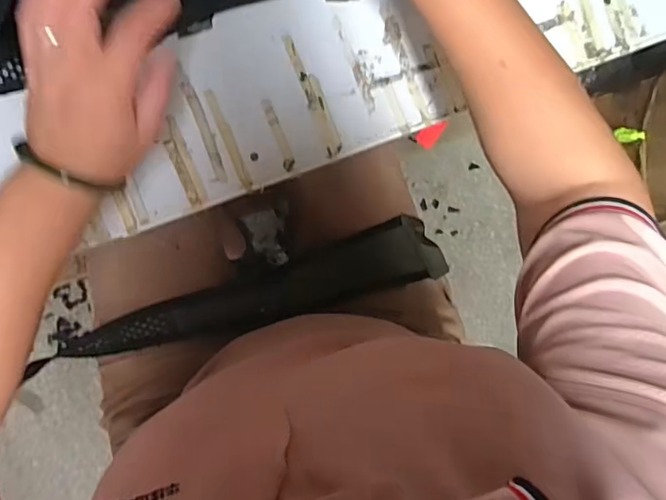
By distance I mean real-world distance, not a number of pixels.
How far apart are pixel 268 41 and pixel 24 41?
0.782 ft

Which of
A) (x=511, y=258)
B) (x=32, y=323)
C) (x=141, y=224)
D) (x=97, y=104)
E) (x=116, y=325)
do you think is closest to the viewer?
(x=97, y=104)

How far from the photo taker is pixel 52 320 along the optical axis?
1198 mm

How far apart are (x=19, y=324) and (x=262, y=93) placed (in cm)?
29.1

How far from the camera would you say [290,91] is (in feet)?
1.730

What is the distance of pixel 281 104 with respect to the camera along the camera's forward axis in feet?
1.729

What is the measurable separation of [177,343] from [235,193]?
0.174 meters

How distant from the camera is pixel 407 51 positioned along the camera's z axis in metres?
0.539

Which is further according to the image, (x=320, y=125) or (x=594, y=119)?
(x=320, y=125)

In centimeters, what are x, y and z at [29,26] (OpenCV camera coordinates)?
(-17.9, -13.2, 32.7)

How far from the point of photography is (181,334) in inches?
22.54

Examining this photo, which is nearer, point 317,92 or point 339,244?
point 317,92

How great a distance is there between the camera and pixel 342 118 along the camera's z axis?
0.536 meters

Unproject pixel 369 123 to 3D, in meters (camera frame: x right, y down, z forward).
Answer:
(0.037, -0.125, 0.538)

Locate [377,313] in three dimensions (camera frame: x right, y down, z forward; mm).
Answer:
(50, 70, 602)

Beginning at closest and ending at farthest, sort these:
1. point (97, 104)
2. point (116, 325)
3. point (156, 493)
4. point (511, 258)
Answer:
point (156, 493)
point (97, 104)
point (116, 325)
point (511, 258)

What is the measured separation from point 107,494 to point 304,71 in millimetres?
394

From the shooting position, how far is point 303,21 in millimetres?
525

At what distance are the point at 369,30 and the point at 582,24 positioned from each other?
224 mm

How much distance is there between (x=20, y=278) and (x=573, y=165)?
0.369 m

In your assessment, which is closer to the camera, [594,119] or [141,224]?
[594,119]

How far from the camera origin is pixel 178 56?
0.513m

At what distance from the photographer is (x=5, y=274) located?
0.348 metres
